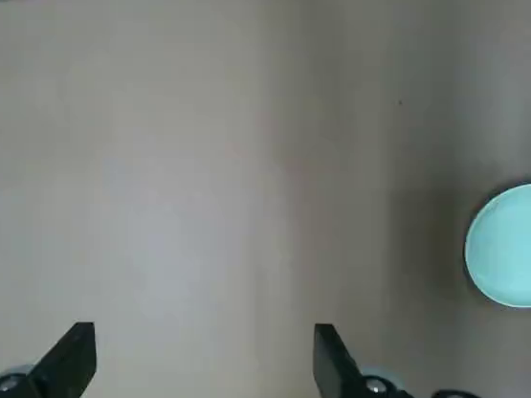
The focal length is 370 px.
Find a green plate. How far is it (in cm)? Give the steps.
Position in the image: (501, 247)
Edges: (497, 190), (497, 302)
Apparent size = 302 - 190 = 112 px
Real size ≈ 18.3 cm
Distance from the camera = focal length * real size / apparent size = 370 * 18.3 / 112 = 60.5 cm
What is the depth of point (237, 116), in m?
0.58
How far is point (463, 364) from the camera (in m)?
0.64
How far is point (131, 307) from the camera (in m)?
0.63
